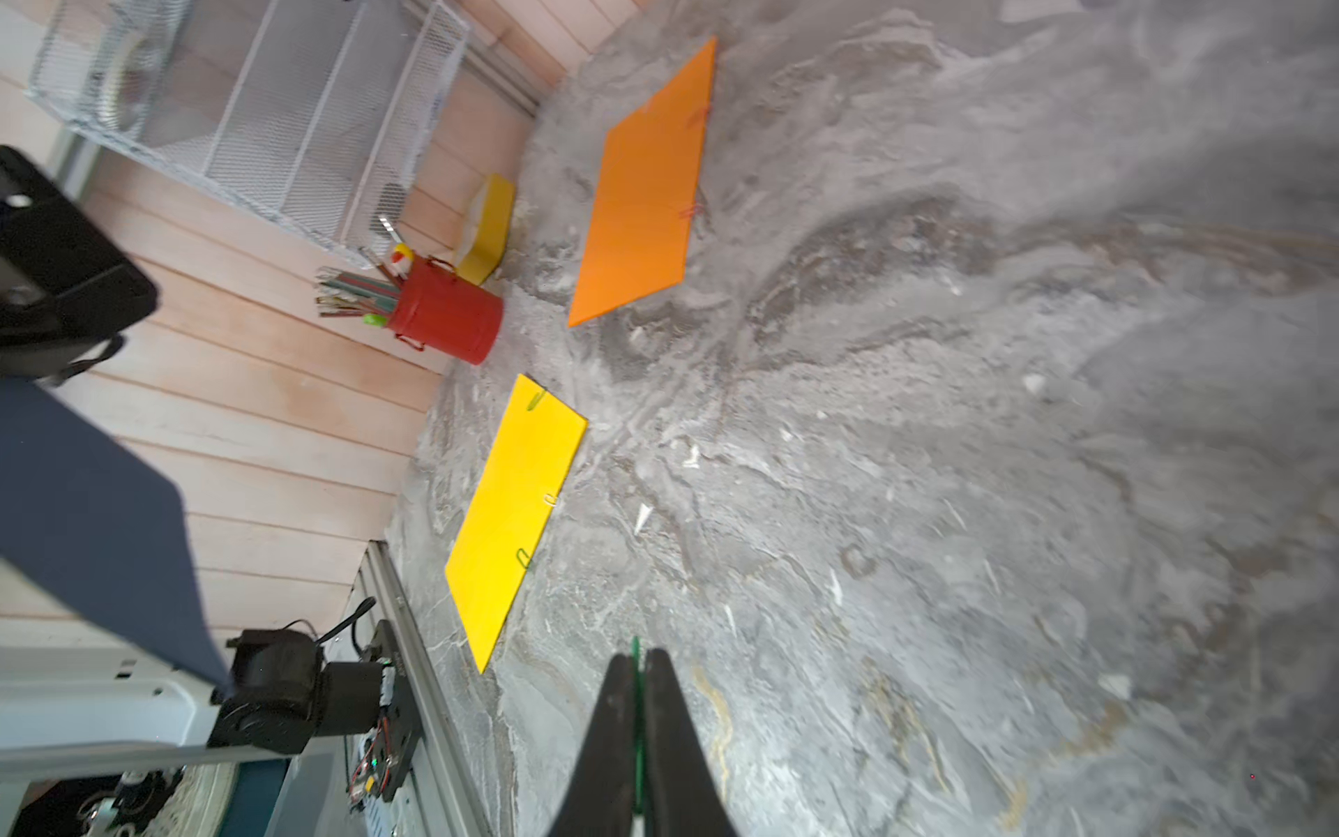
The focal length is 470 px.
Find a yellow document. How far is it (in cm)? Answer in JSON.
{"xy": [541, 431], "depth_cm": 42.7}
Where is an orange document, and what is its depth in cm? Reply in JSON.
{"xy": [634, 257], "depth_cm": 39.3}
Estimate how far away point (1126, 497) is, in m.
0.138
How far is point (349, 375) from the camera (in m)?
0.703
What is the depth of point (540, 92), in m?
0.749
